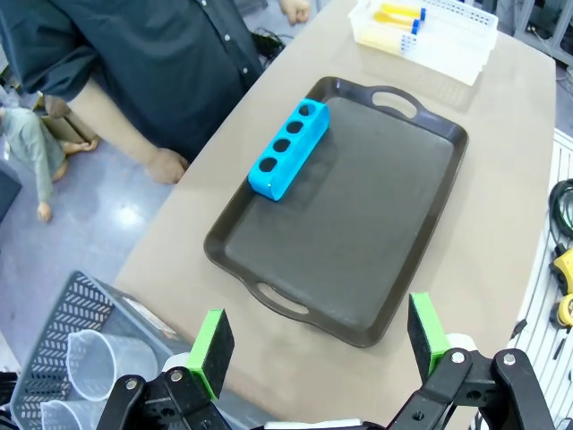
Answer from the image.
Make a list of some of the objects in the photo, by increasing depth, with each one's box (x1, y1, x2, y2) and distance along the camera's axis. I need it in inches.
- clear plastic measuring cup: [40, 400, 106, 430]; 13.3 in
- clear plastic measuring cup: [66, 330, 158, 401]; 15.4 in
- gray plastic crate: [11, 271, 273, 430]; 16.5 in
- dark brown serving tray: [204, 77, 468, 347]; 18.2 in
- blue rack with holes: [248, 99, 329, 201]; 18.3 in
- yellow power tool: [550, 244, 573, 296]; 18.6 in
- black coiled cable: [549, 179, 573, 245]; 21.1 in
- white plastic basket: [348, 0, 498, 85]; 23.3 in

